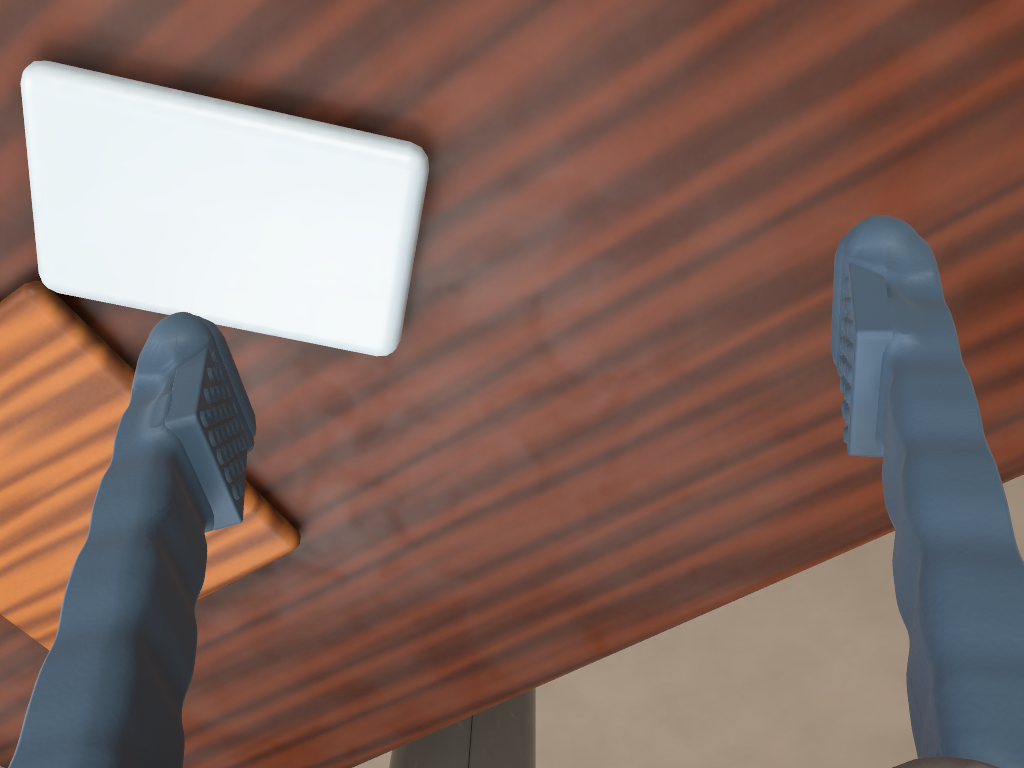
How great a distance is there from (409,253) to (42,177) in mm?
112

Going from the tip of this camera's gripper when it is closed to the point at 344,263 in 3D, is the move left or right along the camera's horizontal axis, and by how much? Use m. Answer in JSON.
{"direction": "left", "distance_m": 0.056}

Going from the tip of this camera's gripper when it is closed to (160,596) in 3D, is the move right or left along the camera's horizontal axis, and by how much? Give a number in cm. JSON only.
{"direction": "left", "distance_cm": 5.2}

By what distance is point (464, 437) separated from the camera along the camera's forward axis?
31.4 cm

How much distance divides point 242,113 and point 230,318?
2.66 inches

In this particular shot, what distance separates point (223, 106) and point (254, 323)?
70 mm

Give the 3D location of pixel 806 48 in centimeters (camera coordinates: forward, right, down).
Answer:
(23.8, 8.5, -9.7)

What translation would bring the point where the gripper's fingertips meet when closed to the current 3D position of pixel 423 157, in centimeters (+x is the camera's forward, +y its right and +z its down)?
(7.1, -3.0, -5.7)

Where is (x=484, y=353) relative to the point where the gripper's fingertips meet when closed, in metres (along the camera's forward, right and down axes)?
(0.117, -0.013, 0.000)

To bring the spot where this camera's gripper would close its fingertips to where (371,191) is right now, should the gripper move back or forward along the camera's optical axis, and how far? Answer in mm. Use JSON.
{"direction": "forward", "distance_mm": 73}

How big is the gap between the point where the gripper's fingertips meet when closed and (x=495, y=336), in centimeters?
11.4

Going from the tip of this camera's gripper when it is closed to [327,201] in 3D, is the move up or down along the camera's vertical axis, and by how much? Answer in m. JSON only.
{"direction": "up", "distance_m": 0.044}

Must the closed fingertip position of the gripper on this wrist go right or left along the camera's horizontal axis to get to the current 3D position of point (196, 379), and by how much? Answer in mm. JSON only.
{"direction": "left", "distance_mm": 62}

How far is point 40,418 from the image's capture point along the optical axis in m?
0.301

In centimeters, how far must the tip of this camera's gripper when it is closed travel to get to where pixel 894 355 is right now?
7.4

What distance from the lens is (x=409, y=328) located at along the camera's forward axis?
0.289 metres

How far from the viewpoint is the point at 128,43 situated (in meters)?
0.241

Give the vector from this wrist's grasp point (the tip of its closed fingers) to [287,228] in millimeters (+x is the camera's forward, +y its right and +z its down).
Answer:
(80, -73, -37)

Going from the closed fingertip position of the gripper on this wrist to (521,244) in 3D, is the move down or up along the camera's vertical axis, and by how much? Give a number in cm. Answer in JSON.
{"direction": "up", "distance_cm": 3.5}

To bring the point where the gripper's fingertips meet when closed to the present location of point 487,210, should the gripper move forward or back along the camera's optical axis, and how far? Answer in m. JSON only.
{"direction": "forward", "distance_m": 0.089}
